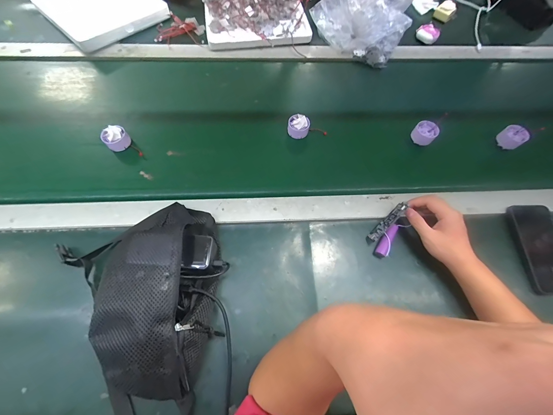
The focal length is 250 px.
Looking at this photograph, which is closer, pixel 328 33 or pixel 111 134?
pixel 111 134

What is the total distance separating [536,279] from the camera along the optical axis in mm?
429

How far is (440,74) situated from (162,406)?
1.01 m

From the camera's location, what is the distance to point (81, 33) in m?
0.59

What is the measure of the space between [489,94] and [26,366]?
1321mm

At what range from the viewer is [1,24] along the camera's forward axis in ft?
2.15

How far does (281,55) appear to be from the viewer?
0.64 meters

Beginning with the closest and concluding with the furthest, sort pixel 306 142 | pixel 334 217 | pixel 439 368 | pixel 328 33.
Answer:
pixel 439 368
pixel 334 217
pixel 306 142
pixel 328 33

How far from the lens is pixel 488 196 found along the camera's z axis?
1.574 ft

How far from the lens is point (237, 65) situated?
2.053 feet

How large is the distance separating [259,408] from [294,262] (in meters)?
0.22

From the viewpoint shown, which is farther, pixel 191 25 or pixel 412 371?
pixel 191 25

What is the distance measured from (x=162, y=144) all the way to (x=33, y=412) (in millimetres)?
464

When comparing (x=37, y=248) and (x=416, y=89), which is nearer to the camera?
(x=37, y=248)

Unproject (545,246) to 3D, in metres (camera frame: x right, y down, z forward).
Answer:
(0.487, 0.071, 0.445)

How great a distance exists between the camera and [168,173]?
494 millimetres

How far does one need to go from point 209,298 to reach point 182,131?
1.177 ft

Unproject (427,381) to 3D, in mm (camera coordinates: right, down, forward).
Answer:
(61, 70, 99)

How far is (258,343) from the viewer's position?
38.9 centimetres

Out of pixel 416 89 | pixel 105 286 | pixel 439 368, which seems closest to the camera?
pixel 439 368

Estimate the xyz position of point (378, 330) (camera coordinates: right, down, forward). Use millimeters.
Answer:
(53, 64, 128)

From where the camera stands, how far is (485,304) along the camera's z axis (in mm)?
381

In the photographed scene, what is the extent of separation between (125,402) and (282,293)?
267 millimetres
